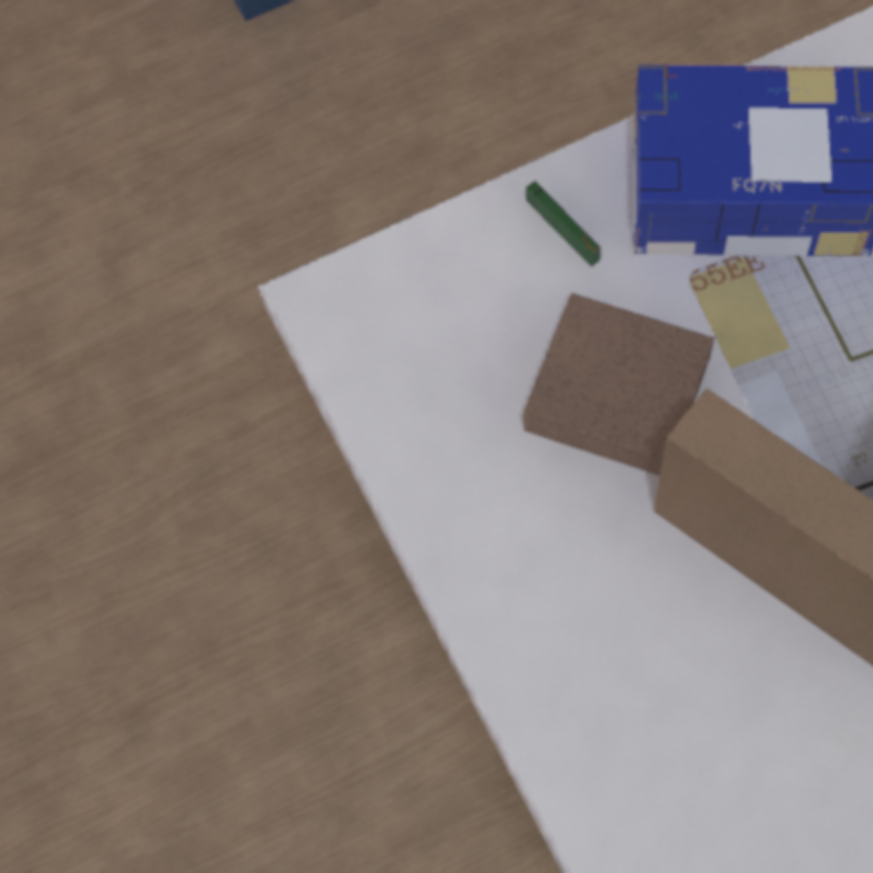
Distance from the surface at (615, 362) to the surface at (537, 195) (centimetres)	13.1 cm
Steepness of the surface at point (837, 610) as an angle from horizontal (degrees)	90 deg
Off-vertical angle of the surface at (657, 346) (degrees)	90 deg
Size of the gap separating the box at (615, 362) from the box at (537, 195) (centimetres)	3.4 cm
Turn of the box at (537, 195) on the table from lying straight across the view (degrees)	51 deg
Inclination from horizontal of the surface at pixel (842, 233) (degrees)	90 deg
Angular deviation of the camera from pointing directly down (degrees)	23 deg
